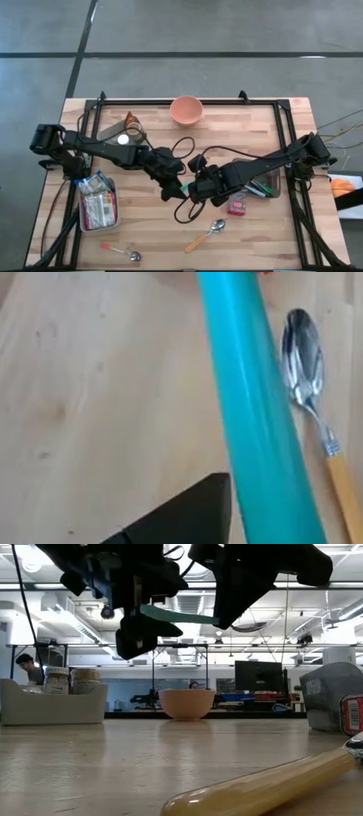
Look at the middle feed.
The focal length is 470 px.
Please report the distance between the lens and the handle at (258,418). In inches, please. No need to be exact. I'd estimate 3 in.
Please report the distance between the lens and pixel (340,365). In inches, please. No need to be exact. I'd estimate 13 in.
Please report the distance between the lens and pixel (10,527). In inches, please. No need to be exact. I'd estimate 8 in.
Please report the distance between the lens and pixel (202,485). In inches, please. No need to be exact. I'd estimate 4 in.
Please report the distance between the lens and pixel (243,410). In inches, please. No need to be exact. I'd estimate 3 in.
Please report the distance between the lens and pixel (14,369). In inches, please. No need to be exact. I'd estimate 8 in.
